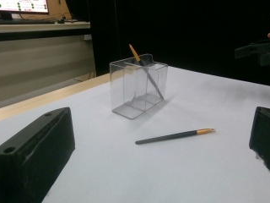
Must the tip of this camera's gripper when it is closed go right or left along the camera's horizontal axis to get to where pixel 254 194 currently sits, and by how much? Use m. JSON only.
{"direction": "right", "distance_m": 0.127}

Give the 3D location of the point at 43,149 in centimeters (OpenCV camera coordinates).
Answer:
(-3.2, 1.7, 6.6)

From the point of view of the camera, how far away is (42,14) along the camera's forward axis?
1629mm

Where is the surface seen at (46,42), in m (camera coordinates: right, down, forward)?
(-0.696, -0.465, 1.477)

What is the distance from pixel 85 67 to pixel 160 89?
5.171ft

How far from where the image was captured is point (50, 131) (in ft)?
0.225

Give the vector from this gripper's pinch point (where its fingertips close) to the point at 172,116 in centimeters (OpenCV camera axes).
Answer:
(6.2, 2.3, 25.9)

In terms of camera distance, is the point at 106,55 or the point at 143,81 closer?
the point at 143,81

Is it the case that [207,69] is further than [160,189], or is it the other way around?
[207,69]

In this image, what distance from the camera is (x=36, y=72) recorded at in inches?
58.23

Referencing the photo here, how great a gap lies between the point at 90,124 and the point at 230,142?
0.247 m

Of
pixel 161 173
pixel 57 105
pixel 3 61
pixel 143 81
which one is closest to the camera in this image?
pixel 161 173

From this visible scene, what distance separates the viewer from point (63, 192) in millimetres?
212

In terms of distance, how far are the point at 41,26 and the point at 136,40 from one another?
632mm

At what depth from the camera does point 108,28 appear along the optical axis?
4.620 feet

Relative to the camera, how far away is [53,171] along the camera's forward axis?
0.074 metres

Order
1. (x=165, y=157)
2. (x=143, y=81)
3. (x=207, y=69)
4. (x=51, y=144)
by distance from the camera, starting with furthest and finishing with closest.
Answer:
(x=207, y=69)
(x=143, y=81)
(x=165, y=157)
(x=51, y=144)

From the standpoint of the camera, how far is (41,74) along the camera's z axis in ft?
4.978

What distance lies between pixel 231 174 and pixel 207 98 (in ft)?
0.801

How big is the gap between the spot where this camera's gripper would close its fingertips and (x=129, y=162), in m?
0.163

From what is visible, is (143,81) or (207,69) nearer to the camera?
(143,81)

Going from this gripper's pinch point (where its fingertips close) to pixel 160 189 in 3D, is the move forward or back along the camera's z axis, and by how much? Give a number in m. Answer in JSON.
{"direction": "forward", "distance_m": 0.104}

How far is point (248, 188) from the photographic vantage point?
218 millimetres

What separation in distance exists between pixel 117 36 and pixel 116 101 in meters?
1.245

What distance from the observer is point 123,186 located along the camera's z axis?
22.0 centimetres

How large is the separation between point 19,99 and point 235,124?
1.527m

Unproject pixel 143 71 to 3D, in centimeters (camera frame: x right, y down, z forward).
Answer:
(1.5, -5.4, 33.2)
